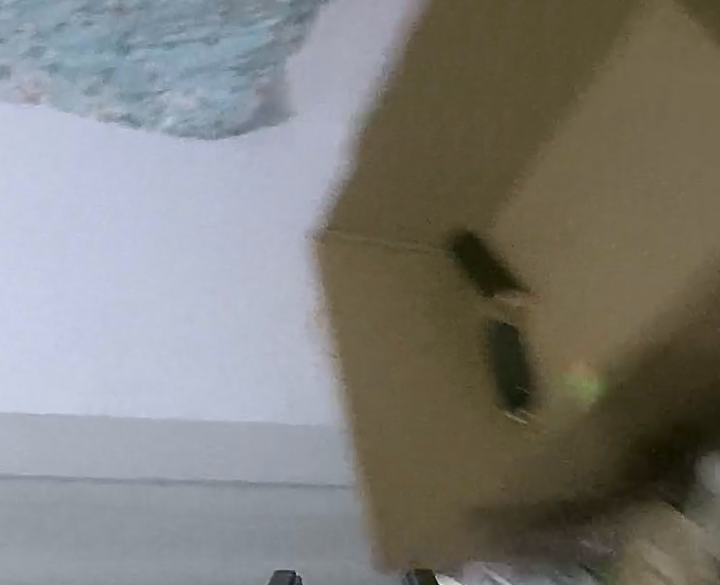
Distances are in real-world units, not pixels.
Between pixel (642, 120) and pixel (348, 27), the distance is 33.3 inches.
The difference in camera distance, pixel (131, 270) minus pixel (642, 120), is 25.8 inches.
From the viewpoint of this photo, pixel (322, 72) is 47.6 inches away.
